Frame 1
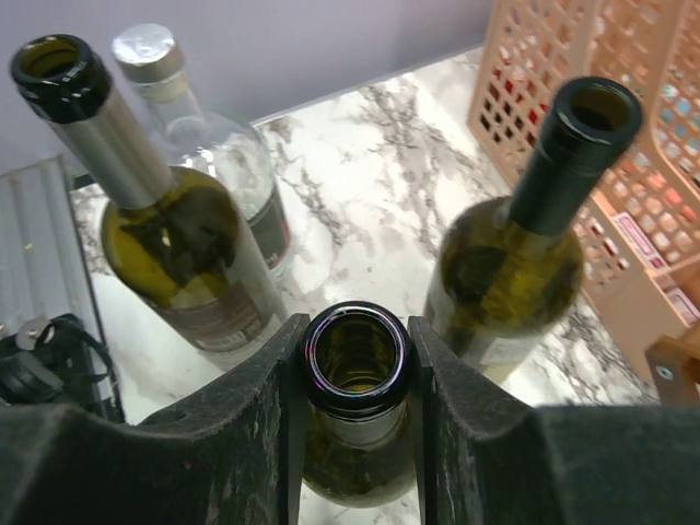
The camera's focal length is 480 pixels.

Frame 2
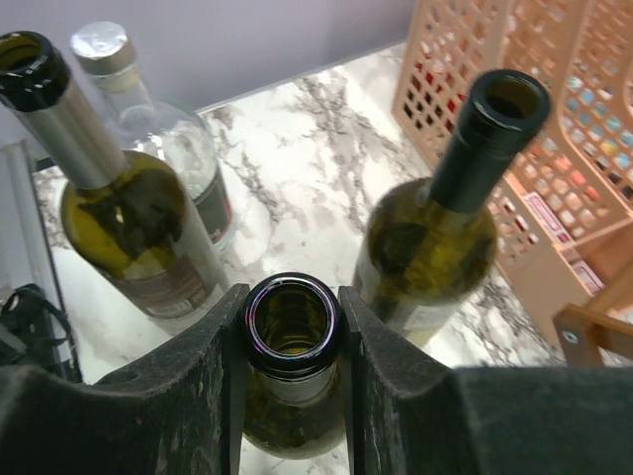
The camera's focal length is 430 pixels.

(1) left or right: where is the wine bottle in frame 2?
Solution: right
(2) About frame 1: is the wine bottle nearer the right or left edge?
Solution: right
